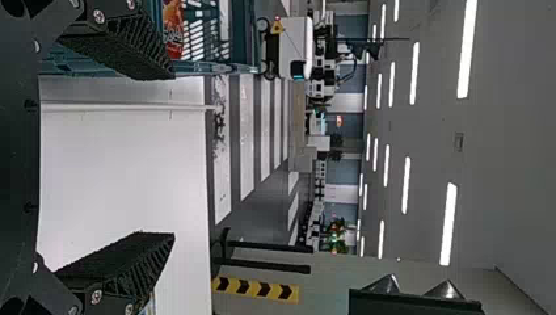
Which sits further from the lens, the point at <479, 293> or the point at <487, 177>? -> The point at <487, 177>
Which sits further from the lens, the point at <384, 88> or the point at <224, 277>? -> The point at <384, 88>
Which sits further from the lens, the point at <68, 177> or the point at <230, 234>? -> The point at <230, 234>
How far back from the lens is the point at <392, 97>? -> About 26.1 feet
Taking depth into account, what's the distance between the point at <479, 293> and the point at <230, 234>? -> About 7.6 feet
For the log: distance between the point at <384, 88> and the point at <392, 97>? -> About 4.4 feet
